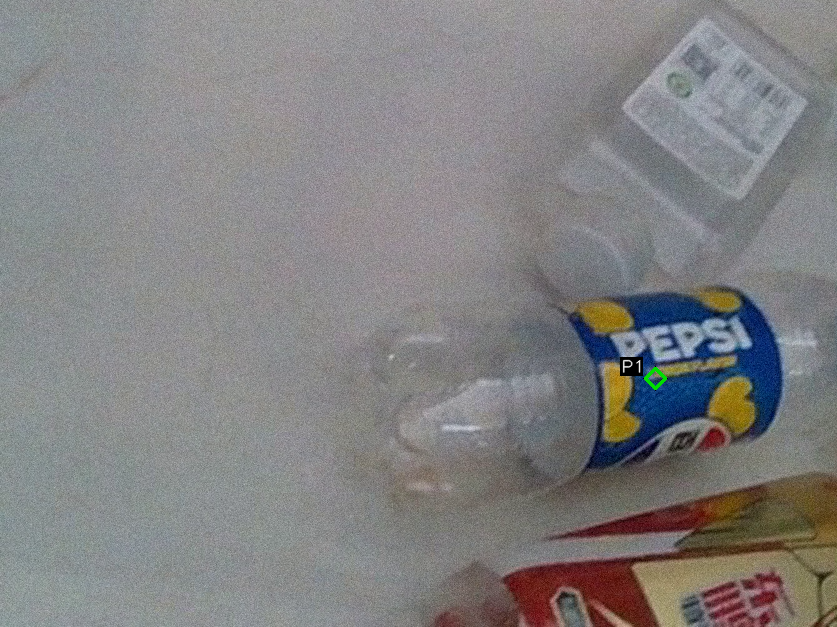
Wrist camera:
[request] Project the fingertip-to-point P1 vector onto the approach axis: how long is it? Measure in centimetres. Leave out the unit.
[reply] 18.2
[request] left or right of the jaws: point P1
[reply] right
